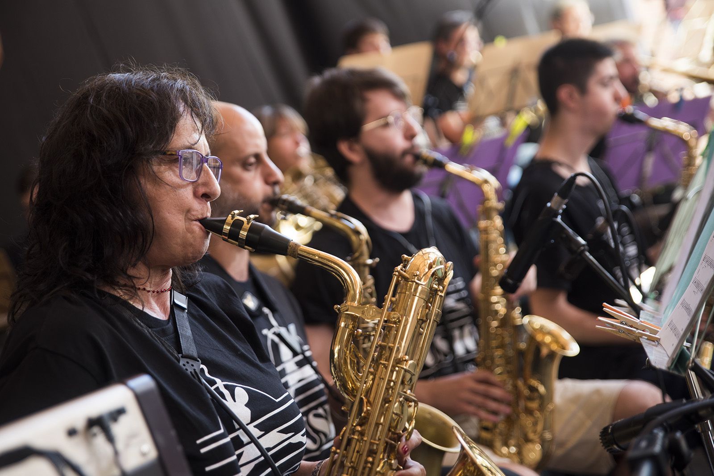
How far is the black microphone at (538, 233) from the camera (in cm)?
195.2
